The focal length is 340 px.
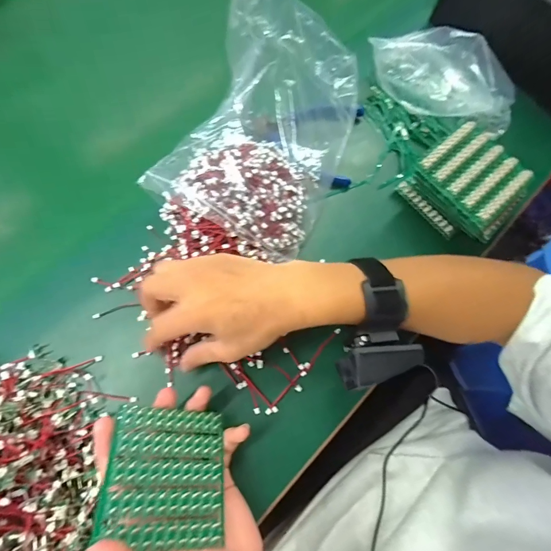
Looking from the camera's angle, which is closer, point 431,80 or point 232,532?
point 232,532

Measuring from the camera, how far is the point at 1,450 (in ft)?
0.826

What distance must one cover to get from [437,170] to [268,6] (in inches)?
8.20

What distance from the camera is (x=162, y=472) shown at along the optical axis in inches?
9.30

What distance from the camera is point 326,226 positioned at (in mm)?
396

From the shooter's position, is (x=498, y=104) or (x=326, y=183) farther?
(x=498, y=104)

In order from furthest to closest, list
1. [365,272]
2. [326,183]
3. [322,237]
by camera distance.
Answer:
[322,237] → [326,183] → [365,272]

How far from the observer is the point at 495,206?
1.050 ft

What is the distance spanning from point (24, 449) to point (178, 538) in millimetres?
141

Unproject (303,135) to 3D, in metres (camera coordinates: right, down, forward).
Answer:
(0.029, -0.146, 0.350)

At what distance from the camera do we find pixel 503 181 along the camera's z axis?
32.8 centimetres

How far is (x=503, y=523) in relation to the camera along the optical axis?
0.284 metres

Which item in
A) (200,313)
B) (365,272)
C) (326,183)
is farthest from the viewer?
(326,183)

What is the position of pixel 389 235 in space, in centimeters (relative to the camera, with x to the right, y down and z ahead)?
(12.6, -4.5, 37.5)

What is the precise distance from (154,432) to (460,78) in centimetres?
47.8

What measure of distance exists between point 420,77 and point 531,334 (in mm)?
327

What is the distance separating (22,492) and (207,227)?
0.242 meters

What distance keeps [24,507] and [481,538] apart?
36.4cm

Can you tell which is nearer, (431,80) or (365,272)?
(365,272)

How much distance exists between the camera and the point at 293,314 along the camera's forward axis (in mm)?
246

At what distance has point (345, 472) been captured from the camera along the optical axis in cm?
40.6

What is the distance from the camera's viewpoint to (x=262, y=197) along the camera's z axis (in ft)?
1.058

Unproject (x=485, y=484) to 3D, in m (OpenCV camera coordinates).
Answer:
(0.200, 0.199, 0.323)
